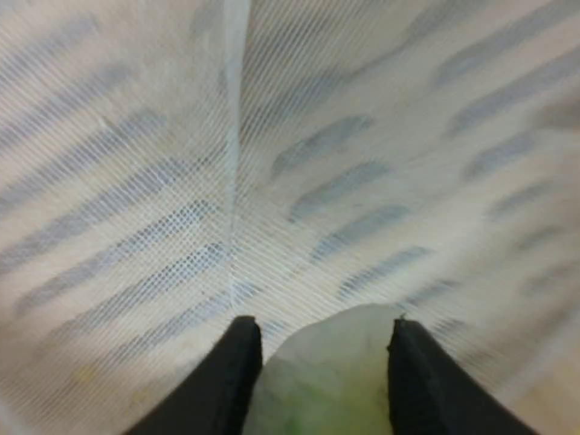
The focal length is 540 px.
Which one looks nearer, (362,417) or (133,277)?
(362,417)

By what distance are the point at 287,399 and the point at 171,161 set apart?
7.2 cm

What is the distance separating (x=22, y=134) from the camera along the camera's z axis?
144 millimetres

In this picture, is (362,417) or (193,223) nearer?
(362,417)

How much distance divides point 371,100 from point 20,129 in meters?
0.090

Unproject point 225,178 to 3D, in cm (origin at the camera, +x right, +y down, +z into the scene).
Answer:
(-1.8, -1.1, 15.2)

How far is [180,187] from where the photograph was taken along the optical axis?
15.2cm

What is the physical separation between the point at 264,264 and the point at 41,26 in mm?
82

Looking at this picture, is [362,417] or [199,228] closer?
[362,417]

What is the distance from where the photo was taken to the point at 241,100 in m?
0.141

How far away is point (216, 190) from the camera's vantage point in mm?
153

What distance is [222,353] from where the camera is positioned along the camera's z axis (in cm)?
9.6

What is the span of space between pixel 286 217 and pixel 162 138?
0.040m

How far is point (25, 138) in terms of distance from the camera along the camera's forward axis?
0.144 m

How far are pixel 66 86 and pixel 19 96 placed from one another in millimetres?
12

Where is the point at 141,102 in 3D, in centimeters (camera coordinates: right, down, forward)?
(-3.8, -2.9, 14.2)

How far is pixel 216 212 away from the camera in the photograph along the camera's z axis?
0.154 meters

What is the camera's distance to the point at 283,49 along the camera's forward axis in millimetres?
135

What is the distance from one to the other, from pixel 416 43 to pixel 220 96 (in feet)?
0.170

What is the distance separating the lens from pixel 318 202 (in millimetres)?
153

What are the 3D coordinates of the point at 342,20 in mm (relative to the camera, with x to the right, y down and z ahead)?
(13, -48, 134)
